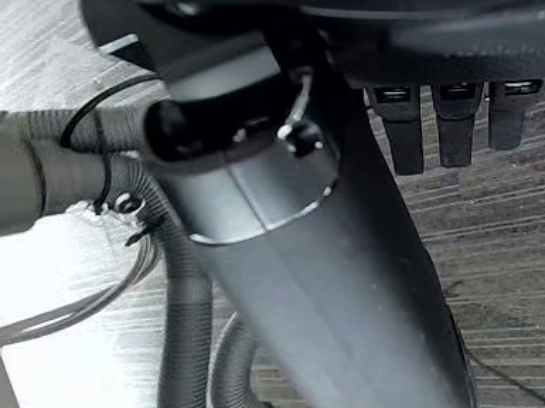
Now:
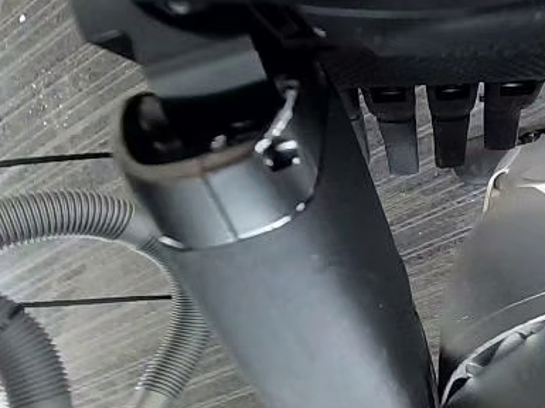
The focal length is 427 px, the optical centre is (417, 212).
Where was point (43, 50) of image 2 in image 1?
out of view
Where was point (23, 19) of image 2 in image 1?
out of view
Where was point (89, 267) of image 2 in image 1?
hidden
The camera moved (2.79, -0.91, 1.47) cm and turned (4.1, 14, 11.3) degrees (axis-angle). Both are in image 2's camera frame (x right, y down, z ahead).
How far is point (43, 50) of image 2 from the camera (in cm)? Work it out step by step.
In image 1: out of view, so can't triangulate
Depth: about 72.5 cm
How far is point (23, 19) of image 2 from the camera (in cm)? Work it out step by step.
In image 1: out of view, so can't triangulate
Depth: about 72.2 cm
